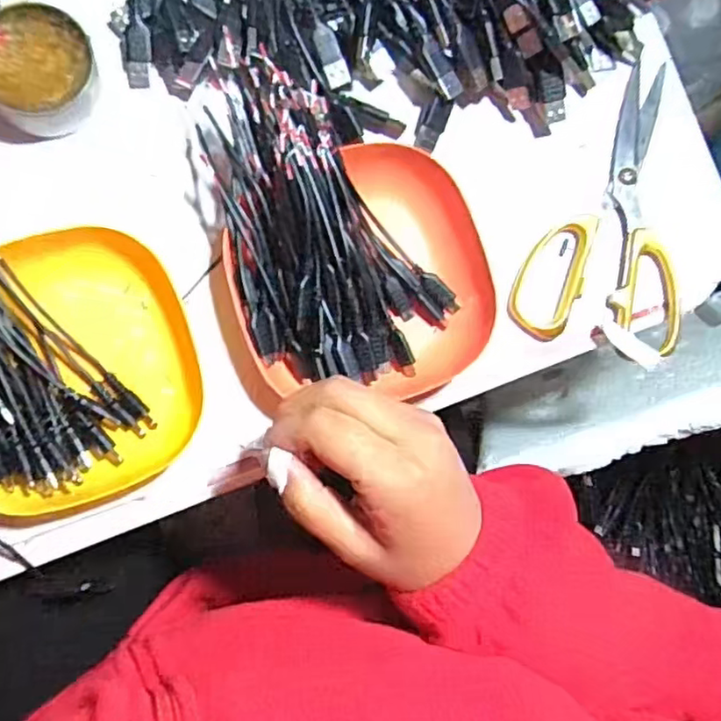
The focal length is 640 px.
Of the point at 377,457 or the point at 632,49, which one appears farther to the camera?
the point at 632,49

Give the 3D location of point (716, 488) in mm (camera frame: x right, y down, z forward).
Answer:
(330, 119, 593)

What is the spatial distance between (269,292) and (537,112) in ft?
0.63

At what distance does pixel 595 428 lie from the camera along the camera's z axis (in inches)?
18.04

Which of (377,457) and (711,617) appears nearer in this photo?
(377,457)

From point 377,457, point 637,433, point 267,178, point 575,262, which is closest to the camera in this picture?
point 377,457

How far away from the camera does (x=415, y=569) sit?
0.29 meters

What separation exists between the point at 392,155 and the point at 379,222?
0.121 ft

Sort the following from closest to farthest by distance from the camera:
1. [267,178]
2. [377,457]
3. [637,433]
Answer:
[377,457]
[267,178]
[637,433]

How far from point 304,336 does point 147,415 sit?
0.10m

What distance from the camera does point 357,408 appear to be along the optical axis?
11.08 inches

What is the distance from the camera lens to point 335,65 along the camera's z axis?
1.193ft

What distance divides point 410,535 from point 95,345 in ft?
0.67

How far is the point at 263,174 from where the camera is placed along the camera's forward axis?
1.110 feet

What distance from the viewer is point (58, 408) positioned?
342 mm

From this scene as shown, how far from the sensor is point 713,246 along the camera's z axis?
401 millimetres

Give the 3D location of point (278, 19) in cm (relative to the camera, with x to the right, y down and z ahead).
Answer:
(-4.6, -19.1, 35.9)

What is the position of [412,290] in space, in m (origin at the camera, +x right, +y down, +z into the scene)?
(0.030, -0.040, 0.371)

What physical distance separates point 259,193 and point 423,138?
0.11 metres

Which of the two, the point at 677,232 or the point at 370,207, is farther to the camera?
the point at 677,232

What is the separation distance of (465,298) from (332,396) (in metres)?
0.12

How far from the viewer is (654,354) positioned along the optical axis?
1.235 ft

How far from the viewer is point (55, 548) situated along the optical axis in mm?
358
